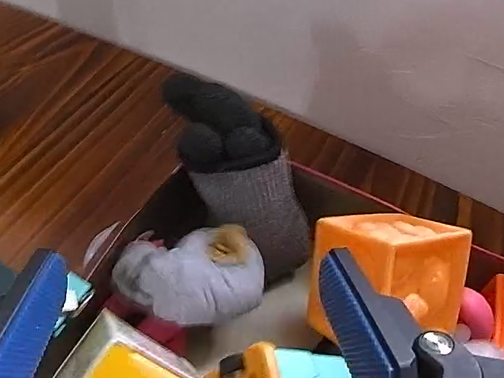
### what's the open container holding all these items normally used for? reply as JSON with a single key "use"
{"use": "holding and storing small items"}

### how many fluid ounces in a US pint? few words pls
16 fluid ounces

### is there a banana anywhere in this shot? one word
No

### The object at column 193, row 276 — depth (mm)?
Seen from the camera, the object at column 193, row 276 lies at a depth of 182mm.

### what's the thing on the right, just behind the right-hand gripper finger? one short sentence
It's an orange cube with molded shapes on its faces.

